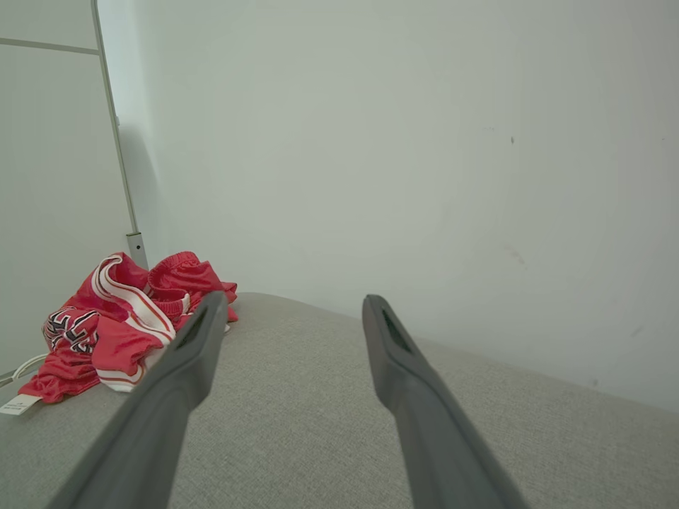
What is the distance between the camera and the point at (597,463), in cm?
It's roughly 26.0 centimeters from the lens.
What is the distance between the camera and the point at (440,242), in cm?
The camera is 57.6 centimeters from the point at (440,242).
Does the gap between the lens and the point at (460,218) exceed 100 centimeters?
no
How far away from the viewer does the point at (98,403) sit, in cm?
Close to 31.2 centimeters.
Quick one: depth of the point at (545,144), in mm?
Estimated at 465 millimeters.
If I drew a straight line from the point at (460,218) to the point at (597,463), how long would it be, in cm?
That's roughly 35.4 centimeters.
